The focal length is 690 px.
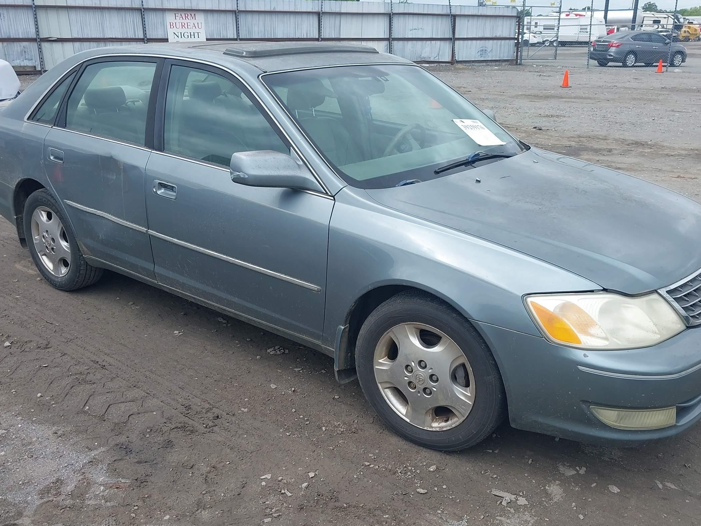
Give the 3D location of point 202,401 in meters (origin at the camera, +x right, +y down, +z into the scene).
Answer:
(-0.74, 0.70, 3.53)

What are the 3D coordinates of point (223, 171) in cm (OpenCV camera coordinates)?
(-65, -47, 358)

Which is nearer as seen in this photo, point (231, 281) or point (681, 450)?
point (681, 450)

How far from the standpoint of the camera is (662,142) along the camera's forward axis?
10282 mm

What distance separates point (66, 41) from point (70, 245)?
1782cm

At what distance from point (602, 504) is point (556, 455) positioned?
0.35 m

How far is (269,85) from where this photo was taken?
140 inches

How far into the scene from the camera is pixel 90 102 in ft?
14.4

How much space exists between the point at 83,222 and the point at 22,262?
1434 mm

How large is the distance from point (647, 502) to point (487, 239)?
1.24 metres

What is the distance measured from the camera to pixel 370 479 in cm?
290

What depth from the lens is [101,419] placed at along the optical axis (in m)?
3.38

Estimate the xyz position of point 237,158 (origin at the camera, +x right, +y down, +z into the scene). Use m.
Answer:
(-0.51, -0.47, 3.15)

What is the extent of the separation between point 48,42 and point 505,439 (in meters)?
20.3

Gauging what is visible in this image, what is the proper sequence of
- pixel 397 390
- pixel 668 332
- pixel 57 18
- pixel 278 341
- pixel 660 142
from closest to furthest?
pixel 668 332 < pixel 397 390 < pixel 278 341 < pixel 660 142 < pixel 57 18

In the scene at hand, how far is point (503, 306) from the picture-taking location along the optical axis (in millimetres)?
2658

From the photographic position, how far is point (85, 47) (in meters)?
20.4

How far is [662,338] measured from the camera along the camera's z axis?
2.59m

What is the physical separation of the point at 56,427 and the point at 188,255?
1.06m

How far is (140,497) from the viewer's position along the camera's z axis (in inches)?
111

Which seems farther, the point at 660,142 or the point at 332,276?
the point at 660,142

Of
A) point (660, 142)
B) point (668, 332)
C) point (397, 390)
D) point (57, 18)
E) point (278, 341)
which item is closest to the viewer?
point (668, 332)

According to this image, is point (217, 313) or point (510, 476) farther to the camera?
point (217, 313)
